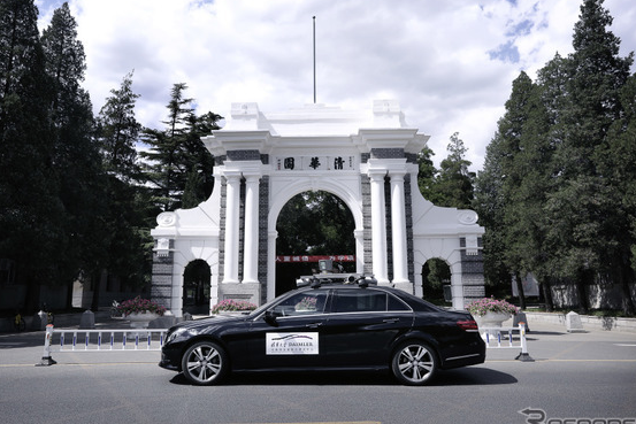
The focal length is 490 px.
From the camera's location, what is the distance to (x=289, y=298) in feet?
24.5

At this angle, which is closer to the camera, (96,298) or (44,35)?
(44,35)

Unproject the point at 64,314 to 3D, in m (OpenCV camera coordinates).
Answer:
(-14.28, 5.78, 27.45)

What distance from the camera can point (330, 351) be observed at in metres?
7.18

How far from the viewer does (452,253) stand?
20.2 metres

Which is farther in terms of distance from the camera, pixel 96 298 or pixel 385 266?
pixel 96 298

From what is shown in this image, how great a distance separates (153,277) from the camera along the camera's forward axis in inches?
790

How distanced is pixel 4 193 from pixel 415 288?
55.8ft

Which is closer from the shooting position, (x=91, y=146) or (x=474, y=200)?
(x=91, y=146)

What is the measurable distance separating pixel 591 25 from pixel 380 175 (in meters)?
15.5

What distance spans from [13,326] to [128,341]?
9.03 m

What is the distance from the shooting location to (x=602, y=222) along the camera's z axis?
21711 millimetres

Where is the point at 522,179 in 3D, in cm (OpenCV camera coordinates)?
(1189, -188, 2906)

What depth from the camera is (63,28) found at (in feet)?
91.1

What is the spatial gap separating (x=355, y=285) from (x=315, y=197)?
32.2 meters

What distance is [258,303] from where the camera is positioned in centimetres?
1881

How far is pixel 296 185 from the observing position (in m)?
20.6

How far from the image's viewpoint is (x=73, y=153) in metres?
26.4

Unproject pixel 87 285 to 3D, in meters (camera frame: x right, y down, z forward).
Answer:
(-20.30, 6.50, 42.92)

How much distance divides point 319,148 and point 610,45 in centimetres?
1654

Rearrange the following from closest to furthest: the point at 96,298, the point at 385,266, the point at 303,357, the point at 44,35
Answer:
the point at 303,357 < the point at 385,266 < the point at 44,35 < the point at 96,298

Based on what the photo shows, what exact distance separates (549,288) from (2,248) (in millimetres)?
29707

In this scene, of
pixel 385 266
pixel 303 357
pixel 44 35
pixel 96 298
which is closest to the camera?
pixel 303 357
